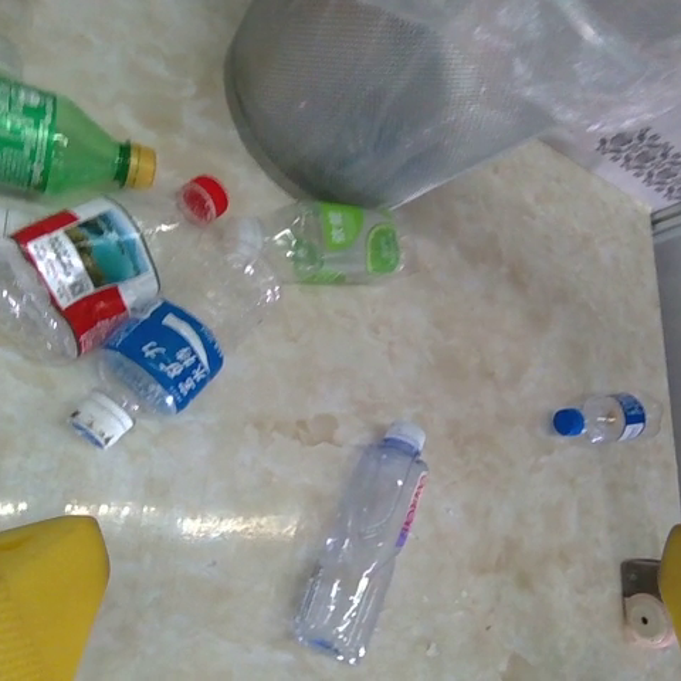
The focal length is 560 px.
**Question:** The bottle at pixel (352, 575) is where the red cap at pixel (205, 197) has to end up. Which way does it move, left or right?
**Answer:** right

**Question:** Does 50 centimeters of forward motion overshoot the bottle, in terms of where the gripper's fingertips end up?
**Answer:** yes

